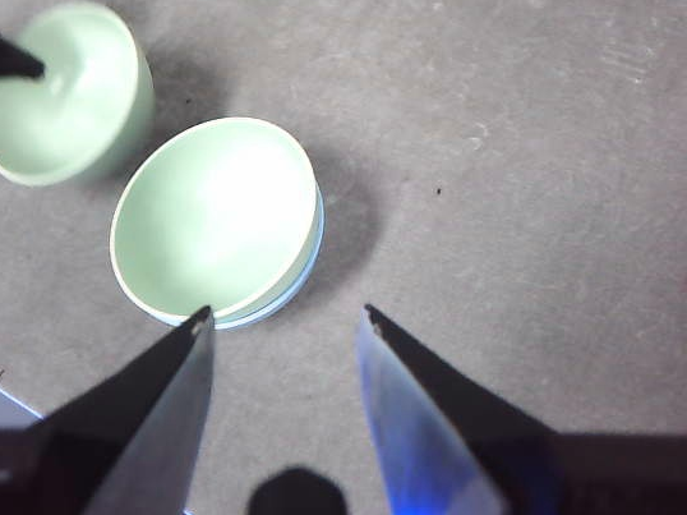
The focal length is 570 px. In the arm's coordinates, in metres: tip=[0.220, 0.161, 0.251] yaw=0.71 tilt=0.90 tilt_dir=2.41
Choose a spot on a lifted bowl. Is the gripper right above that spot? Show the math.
Lifted bowl: pixel (63, 96)
Going straight down, the gripper lands at: (344, 452)
Error right in the image ≈ -0.216 m
Error up in the image ≈ 0.265 m
Image right, in the arm's axes = (cos(yaw), sin(yaw)) = (cos(0.71), sin(0.71)) = (0.758, 0.652)
Image up, in the arm's axes = (-sin(yaw), cos(yaw)) = (-0.652, 0.758)
Move = error right × image right + error up × image up = -0.216 × (0.758, 0.652) + 0.265 × (-0.652, 0.758) = (-0.337, 0.060) m
New position = tip + move = (0.220, 0.161) + (-0.337, 0.060) = (-0.117, 0.221) m
Length of the move = √((-0.337)² + 0.060²) = 0.342 m
Lined up (within 0.02 m)? 0.342 ≥ 0.02, so no
